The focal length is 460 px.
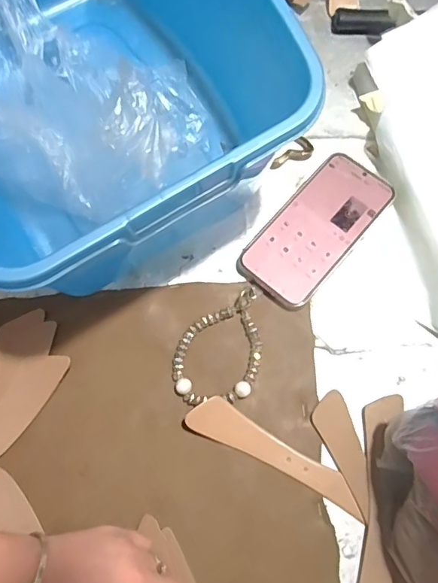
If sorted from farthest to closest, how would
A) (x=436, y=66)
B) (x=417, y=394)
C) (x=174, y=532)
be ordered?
(x=436, y=66)
(x=417, y=394)
(x=174, y=532)

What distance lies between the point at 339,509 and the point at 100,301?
27.0 cm

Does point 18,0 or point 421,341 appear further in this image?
point 18,0

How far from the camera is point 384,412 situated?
0.394 m

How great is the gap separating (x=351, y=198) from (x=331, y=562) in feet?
1.038

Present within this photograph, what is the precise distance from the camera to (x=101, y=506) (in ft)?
1.210

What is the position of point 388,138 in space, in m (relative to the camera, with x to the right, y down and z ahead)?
(0.160, -0.144, 0.435)

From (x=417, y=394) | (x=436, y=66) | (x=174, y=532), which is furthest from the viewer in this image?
(x=436, y=66)

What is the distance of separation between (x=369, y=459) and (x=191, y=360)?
0.563 feet

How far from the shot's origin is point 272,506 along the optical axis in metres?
0.374

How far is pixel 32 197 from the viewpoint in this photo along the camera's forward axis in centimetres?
42.6

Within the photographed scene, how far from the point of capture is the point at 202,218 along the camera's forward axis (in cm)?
42.0

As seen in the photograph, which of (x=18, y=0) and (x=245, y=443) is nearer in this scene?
(x=245, y=443)

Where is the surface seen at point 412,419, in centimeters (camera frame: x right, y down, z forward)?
(14.5, 9.6, 34.4)

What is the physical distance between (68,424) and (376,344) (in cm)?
28.1

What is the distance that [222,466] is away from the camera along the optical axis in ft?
1.248

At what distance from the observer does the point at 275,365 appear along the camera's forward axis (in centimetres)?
40.8

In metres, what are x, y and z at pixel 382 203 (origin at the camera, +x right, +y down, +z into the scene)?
(0.155, -0.083, 0.436)

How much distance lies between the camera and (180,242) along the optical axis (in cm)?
42.3

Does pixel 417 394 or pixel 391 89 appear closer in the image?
pixel 417 394

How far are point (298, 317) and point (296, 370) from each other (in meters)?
0.047

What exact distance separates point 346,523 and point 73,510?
22.3 centimetres

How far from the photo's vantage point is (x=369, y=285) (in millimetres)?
427
